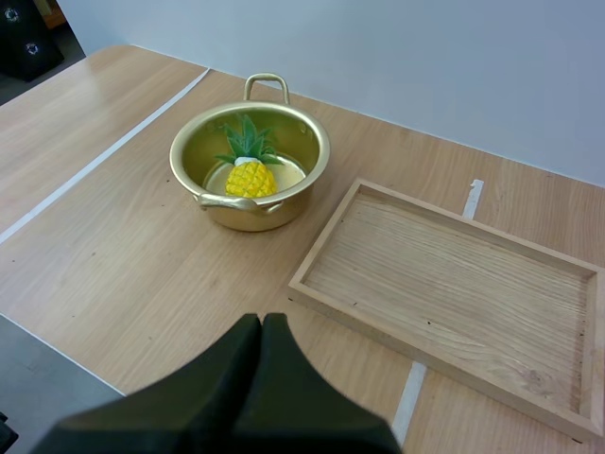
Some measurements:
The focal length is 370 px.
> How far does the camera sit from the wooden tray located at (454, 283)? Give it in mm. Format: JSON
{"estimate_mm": 355}
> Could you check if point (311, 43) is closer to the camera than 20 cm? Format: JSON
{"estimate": false}
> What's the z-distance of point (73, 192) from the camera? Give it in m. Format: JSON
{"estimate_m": 0.438}
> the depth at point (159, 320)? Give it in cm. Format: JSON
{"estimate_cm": 34.0}
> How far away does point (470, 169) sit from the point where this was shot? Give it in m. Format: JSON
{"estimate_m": 0.463}
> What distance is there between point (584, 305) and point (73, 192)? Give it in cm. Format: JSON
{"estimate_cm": 56.3}
